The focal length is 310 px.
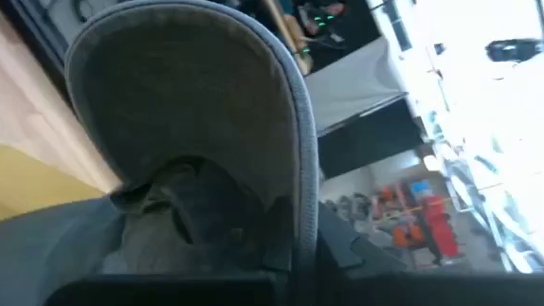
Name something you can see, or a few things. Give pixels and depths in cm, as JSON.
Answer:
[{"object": "crown", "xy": [198, 208], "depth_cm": 14.3}]

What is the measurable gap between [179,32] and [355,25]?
355.4 cm

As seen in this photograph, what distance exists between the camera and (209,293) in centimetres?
3.5

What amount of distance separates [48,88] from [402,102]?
5.10 metres

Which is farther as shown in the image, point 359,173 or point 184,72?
point 359,173

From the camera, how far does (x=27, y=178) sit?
234mm

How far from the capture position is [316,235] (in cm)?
7.7

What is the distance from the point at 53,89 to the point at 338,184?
5.05 meters

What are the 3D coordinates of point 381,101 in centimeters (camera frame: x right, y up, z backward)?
(168.9, 78.9, -478.7)

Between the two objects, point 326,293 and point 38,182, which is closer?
point 326,293

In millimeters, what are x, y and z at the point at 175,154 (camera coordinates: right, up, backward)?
(-50, -1, -160)

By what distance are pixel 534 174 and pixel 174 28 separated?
5212 mm

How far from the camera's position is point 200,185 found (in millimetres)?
150

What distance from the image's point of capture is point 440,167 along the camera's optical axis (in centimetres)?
444.4

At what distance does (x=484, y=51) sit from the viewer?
12.692 feet

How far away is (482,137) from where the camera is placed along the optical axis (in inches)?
165.06

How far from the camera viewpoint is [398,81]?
4.65m

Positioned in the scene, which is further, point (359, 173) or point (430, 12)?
point (359, 173)
